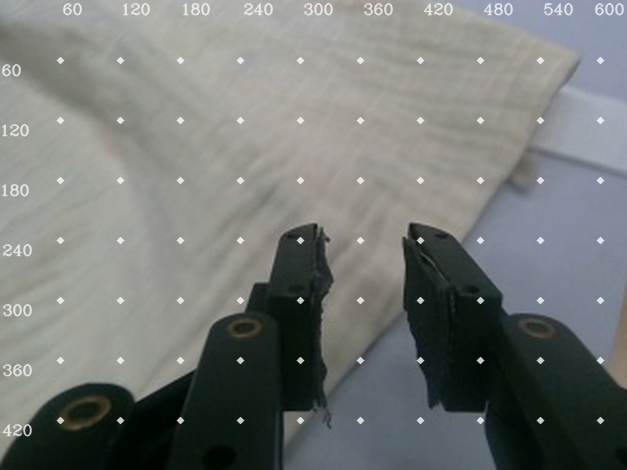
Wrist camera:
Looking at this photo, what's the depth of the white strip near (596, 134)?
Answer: I'd say 15.6 cm.
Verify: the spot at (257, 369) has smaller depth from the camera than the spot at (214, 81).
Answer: Yes.
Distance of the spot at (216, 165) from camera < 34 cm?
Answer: Yes.
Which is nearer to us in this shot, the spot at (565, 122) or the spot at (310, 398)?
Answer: The spot at (310, 398) is the nearer one.
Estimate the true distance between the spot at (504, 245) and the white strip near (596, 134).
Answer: About 6.2 cm.
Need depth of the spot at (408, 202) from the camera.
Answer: I'd say 15.3 cm.
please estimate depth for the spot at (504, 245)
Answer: 14.0 cm, roughly.
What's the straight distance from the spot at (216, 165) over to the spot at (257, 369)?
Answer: About 12.5 cm, straight-line.
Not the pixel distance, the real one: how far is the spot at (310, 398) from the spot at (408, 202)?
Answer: Approximately 9.2 cm.
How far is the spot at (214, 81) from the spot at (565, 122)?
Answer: Somewhere around 14.9 cm.
